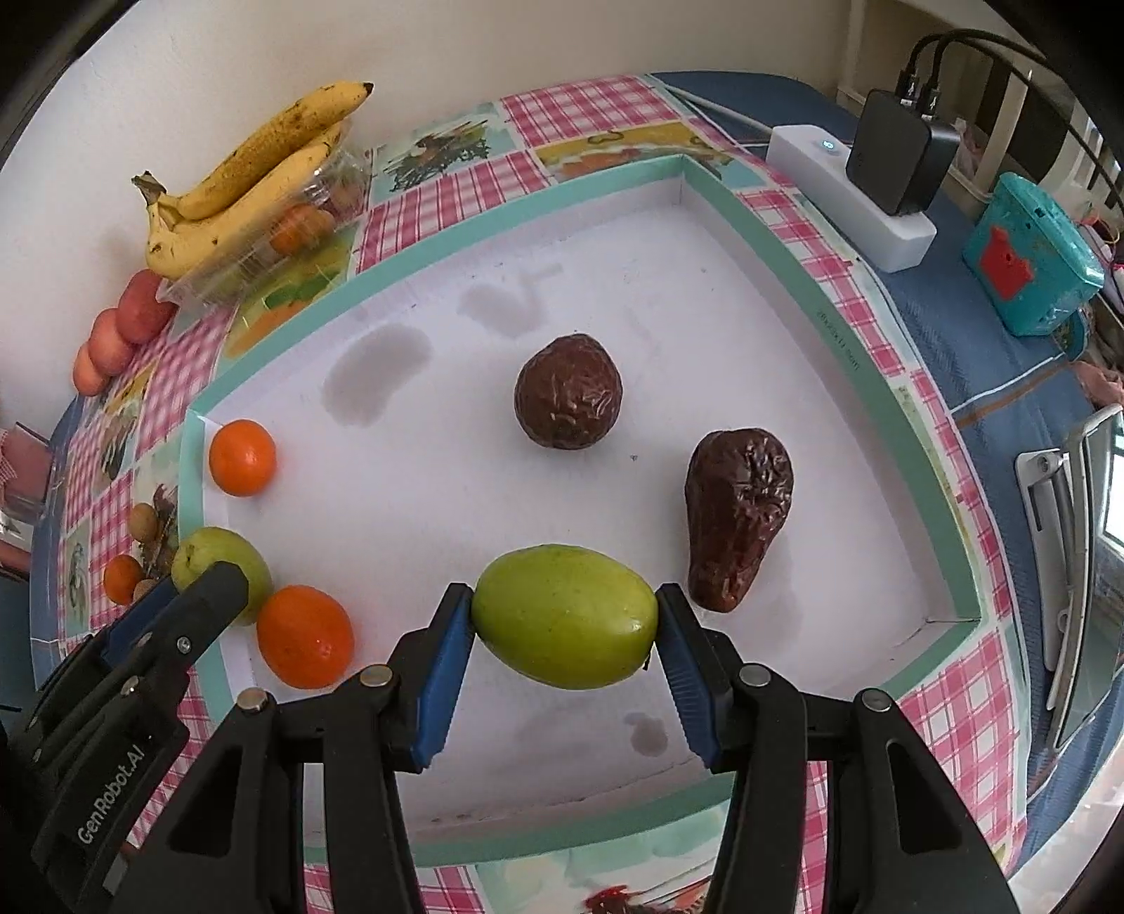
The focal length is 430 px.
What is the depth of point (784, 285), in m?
0.143
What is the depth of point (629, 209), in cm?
17.5
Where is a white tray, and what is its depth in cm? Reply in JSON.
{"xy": [703, 233], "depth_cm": 17.1}
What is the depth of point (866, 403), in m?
0.125
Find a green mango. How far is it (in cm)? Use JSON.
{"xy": [566, 616], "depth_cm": 10.0}
